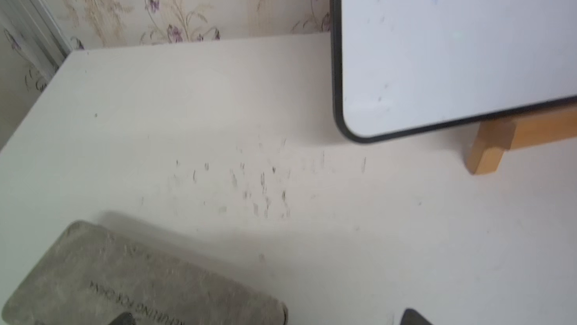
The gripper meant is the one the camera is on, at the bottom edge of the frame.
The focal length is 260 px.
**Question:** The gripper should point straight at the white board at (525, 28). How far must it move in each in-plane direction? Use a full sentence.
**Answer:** Lining up the fingers on the white board at (525, 28) means moving them 0.164 metres to the right and 0.090 metres up.

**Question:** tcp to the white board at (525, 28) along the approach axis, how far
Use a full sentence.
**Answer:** Along the tool axis, the white board at (525, 28) sits beyond the tool tip by 0.127 metres.

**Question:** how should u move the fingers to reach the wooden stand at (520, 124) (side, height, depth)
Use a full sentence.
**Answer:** Relative to the gripper's fingertips, the wooden stand at (520, 124) is positioned 0.167 metres to the right, 0.037 metres up and 0.107 metres forward.

